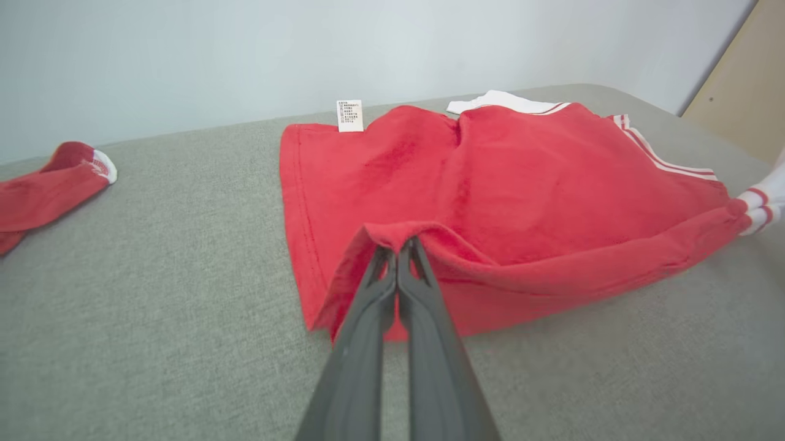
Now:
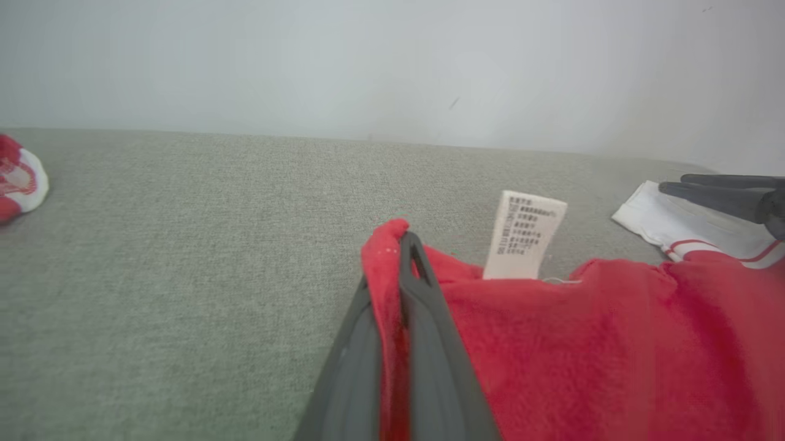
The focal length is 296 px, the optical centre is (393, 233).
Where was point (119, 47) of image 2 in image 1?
[107, 82]
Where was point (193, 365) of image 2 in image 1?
[237, 220]
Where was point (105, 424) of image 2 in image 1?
[204, 243]
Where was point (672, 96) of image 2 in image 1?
[555, 28]
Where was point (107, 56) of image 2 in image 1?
[99, 91]
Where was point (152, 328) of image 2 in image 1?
[210, 212]
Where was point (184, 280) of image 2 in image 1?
[218, 193]
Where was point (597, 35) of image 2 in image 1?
out of view
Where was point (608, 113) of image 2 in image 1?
[505, 54]
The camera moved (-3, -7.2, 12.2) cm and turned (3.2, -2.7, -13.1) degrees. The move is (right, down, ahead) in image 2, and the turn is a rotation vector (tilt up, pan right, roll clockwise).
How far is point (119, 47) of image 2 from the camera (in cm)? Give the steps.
Same point in image 1: (107, 82)
Lens distortion: too large to triangulate
Depth by eye ≈ 29.8 cm
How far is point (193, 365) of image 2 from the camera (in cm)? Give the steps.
Same point in image 1: (237, 220)
Lens distortion: small
Corrected for the turn = (237, 220) rotated by (-3.2, 2.7, 13.1) degrees = (260, 204)
Shift in y = 204 - 365 = -161 px
Pixels from centre = 204 - 233 = -29 px
Depth = (focal length * move down - pixels from centre * move ahead) / shift = (296 * (-7.2) - (-29) * 12.2) / (-161) = (-2131.2 - (-353.8)) / (-161) = -1777.4 / (-161) = 11.0 cm
